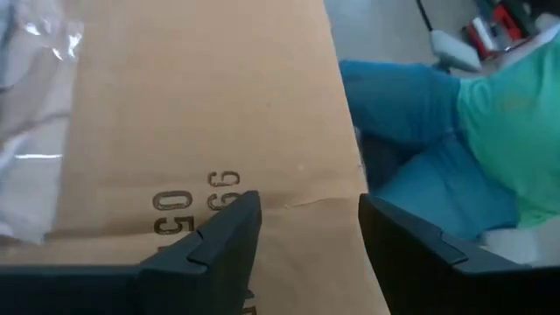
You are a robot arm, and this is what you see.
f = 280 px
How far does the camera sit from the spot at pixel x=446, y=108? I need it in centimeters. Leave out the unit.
47.5

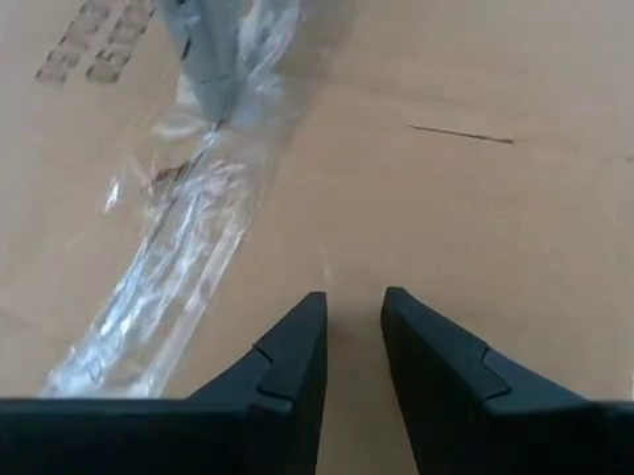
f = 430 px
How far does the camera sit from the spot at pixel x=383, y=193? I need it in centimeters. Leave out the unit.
13.1

